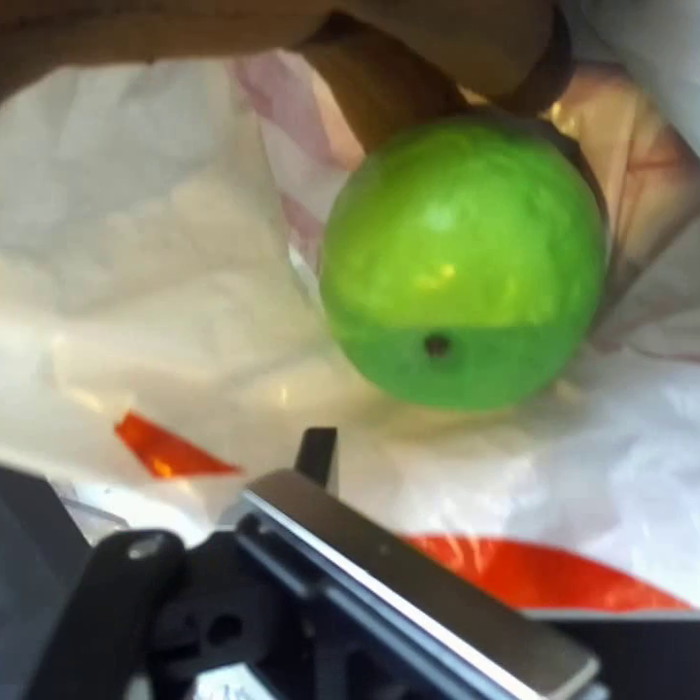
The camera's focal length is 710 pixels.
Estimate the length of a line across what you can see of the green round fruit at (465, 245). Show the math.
True span ≈ 7.3 cm
Endpoints: (441, 406), (485, 121)
Span in the image = √((485 - 441)² + (406 - 121)²) = 288 px
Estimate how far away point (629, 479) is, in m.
0.196
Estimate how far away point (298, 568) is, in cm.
10.0
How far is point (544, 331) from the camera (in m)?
0.174
